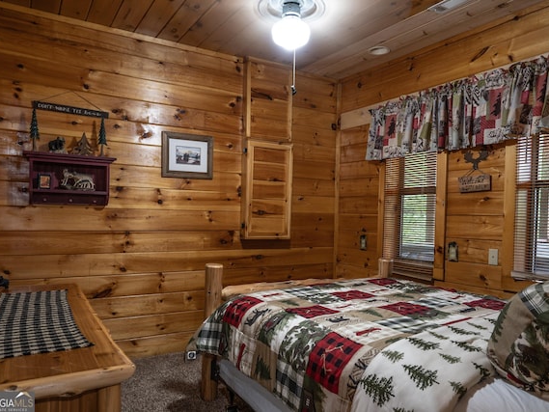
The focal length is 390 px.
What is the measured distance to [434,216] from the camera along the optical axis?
10.5 feet

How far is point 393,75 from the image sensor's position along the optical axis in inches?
141

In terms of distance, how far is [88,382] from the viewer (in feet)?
3.54

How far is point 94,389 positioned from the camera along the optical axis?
1.14 metres

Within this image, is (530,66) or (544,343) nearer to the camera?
(544,343)

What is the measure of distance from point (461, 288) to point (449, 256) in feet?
0.85

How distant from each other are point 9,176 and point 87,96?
810mm

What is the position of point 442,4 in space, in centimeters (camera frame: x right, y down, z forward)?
(114, -137, 260)

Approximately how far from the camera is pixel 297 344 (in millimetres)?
1626

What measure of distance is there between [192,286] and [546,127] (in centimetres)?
290

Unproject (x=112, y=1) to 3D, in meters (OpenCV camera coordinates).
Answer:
(-1.12, -1.41, 2.68)

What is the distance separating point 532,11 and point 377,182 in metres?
1.74

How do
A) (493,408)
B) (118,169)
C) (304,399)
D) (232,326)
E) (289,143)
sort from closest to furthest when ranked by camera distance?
1. (493,408)
2. (304,399)
3. (232,326)
4. (118,169)
5. (289,143)

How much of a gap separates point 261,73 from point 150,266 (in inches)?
80.7

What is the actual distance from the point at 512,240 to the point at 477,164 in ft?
2.01

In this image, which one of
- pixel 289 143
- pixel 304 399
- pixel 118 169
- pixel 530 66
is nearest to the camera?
pixel 304 399

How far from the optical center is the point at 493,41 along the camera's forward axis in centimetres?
281

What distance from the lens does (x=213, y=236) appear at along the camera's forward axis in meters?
3.52

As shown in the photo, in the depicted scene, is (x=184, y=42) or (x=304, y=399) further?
(x=184, y=42)

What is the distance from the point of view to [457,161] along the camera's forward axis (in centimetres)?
300

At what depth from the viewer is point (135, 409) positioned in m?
2.39

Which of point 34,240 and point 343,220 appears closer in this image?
point 34,240

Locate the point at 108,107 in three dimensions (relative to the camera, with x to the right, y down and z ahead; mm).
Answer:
(-1314, -780, 3084)
